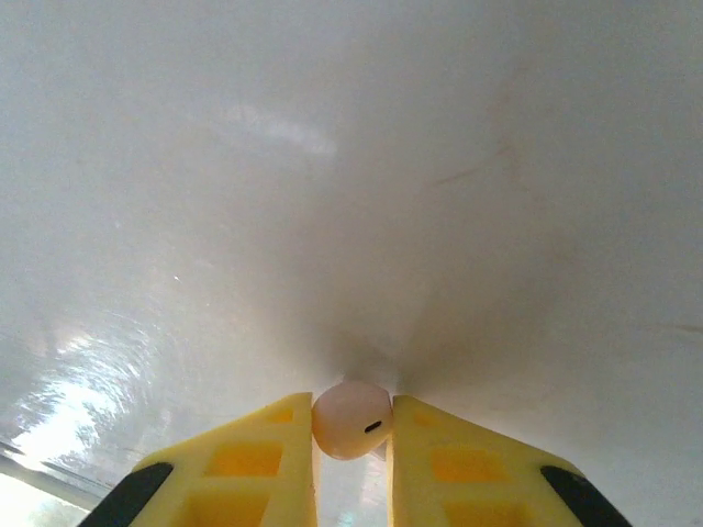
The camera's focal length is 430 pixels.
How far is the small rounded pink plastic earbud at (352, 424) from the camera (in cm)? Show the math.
Physical size ≈ 1.5 cm
Edge pixels: (352, 380), (352, 459)
Size in the image = 459 - 380 = 79 px
Depth = focal length * physical size / size in the image = 430 * 1.5 / 79 = 8.2 cm
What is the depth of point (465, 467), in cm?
7.1
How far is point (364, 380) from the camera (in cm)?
9.3
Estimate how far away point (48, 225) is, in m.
0.09
